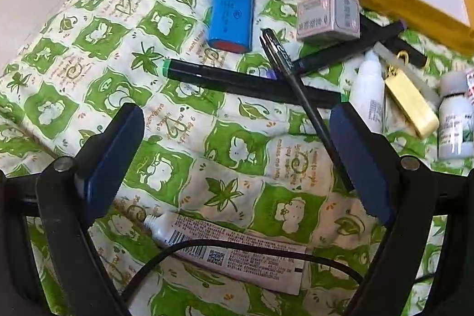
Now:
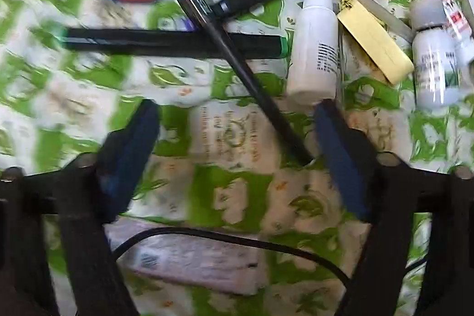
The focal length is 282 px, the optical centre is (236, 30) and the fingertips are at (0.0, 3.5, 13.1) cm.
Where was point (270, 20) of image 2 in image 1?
[333, 79]
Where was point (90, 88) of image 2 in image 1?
[188, 111]
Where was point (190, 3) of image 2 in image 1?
[277, 58]
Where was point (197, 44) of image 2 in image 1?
[278, 90]
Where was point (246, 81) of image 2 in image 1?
[316, 122]
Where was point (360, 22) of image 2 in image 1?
[401, 86]
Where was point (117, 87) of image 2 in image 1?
[212, 114]
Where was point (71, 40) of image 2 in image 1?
[173, 70]
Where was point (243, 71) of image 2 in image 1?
[314, 114]
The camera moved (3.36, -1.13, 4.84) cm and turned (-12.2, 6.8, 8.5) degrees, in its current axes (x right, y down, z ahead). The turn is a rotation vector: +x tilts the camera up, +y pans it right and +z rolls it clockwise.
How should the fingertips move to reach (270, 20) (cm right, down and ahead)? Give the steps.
In image 1: (333, 79)
Lens distortion: too large to triangulate
Estimated depth ≈ 19.2 cm
Right of the camera = (x - centre x) * depth / focal length = (270 - 236) * 19.2 / 282 = 2.3 cm
Down from the camera = (y - centre y) * depth / focal length = (20 - 30) * 19.2 / 282 = -0.7 cm
From the fingertips = (right, down, depth) - fingertips = (2.3, -0.7, 19.2) - (0.0, 3.5, 13.1) = (2.3, -4.2, 6.1) cm
Between the fingers? no
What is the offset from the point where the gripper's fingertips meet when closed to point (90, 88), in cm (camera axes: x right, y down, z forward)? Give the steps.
In image 1: (188, 111)
Lens distortion: too large to triangulate
Estimated depth ≈ 14.2 cm
Right of the camera ≈ -8.3 cm
Down from the camera ≈ 3.3 cm
From the fingertips = (right, down, depth) - fingertips = (-8.3, 3.3, 14.2) - (0.0, 3.5, 13.1) = (-8.3, -0.2, 1.1) cm
Between the fingers? no
